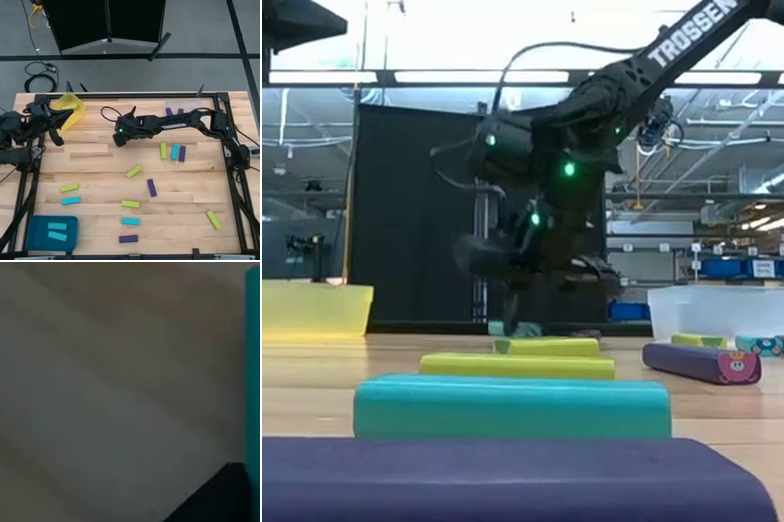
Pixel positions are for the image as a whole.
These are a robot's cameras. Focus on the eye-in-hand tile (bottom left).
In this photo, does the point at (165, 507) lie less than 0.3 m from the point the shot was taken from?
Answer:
Yes.
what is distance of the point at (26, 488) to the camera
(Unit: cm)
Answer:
About 13.4 cm.
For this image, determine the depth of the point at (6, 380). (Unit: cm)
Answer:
It's 14.2 cm away.
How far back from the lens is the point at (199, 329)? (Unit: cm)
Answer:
I'd say 12.9 cm.
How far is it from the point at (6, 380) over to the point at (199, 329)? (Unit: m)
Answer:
My estimate is 0.053 m.
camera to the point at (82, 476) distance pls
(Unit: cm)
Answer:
It's about 13.0 cm away.
